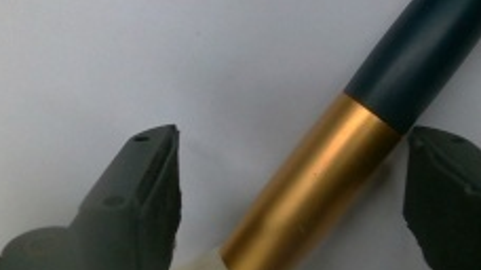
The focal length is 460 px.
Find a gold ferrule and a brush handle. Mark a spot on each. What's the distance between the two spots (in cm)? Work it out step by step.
Gold ferrule: at (306, 195), depth ≈ 10.2 cm
Brush handle: at (425, 45), depth ≈ 9.5 cm
Offset in the image plane ≈ 4.0 cm
Depth offset = 10.2 - 9.5 = 0.7 cm
Straight-line distance = √(offset in the image plane² + depth offset²) = √(4.0² + 0.7²) = 4.1 cm
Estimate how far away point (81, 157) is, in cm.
13.7
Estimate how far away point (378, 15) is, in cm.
11.1
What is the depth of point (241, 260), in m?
0.11
